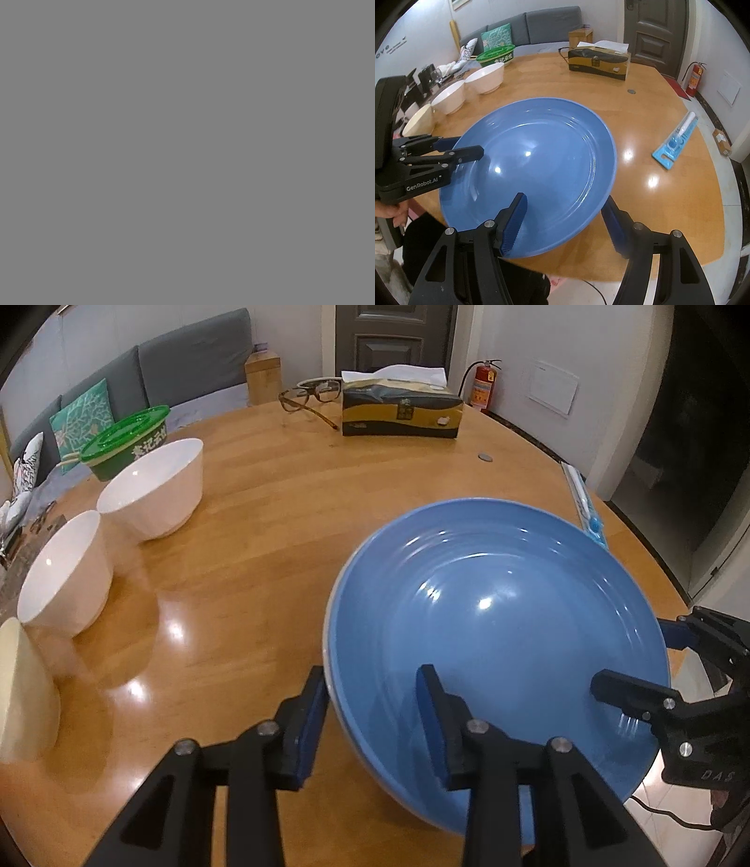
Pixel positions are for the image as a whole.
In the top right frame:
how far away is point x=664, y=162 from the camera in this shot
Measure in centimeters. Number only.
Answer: 16.2
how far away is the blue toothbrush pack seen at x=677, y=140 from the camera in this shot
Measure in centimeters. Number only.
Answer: 17.7
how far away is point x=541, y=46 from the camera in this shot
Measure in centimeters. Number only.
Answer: 110.5
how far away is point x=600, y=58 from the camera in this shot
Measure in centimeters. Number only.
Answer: 28.0
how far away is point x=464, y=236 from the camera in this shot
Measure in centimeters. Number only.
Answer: 6.2
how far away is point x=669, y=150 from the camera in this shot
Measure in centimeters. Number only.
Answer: 17.1
